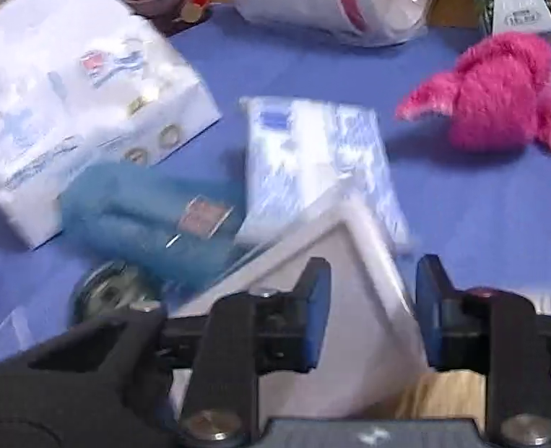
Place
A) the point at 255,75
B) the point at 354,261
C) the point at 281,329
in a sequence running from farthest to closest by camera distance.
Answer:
the point at 255,75, the point at 354,261, the point at 281,329

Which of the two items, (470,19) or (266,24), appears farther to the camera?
(266,24)

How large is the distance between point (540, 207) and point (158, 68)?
238mm

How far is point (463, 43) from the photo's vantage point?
12.18 inches

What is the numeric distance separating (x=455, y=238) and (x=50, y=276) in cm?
22.2

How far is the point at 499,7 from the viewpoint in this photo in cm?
28.9

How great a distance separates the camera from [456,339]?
9.5cm

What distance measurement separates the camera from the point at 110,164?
0.962ft

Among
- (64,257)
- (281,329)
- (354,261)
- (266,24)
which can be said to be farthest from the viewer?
(266,24)

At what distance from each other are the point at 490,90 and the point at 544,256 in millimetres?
80

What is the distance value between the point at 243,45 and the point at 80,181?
16.9cm

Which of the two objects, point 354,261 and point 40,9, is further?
point 40,9

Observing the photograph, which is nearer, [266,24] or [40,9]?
[40,9]

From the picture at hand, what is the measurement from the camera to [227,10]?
0.450m

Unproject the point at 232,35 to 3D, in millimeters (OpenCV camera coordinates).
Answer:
(-37, -149, 412)

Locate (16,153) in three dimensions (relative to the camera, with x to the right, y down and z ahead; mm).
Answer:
(-163, -38, 308)

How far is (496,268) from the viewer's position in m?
0.202

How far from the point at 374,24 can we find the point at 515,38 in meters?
0.125

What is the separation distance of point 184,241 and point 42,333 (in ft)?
0.336

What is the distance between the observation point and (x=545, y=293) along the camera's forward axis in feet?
0.610

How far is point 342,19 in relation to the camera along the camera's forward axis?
0.346 m

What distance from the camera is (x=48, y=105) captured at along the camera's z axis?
314mm

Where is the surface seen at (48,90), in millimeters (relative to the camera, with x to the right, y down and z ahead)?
(-147, -78, 315)
